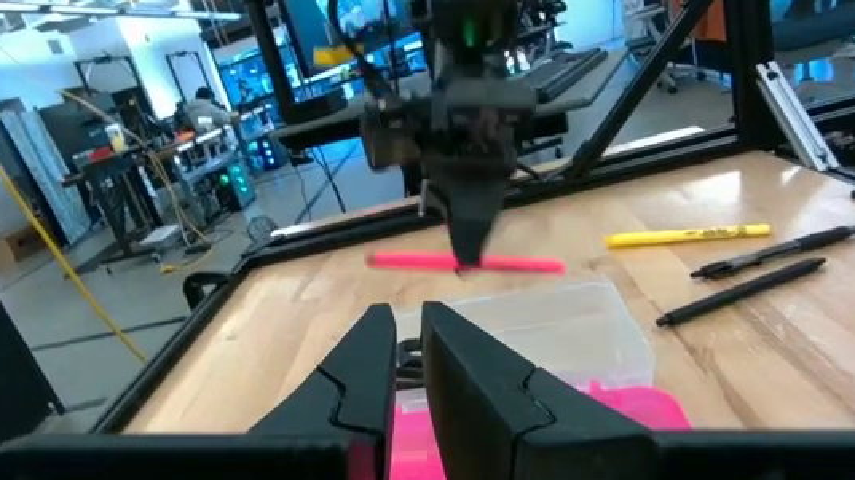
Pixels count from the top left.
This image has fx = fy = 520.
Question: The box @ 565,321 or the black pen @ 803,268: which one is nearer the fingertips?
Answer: the box

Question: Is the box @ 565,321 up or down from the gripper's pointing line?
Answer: down

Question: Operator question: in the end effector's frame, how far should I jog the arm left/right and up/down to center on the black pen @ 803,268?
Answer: right: 33.7 cm, down: 10.9 cm

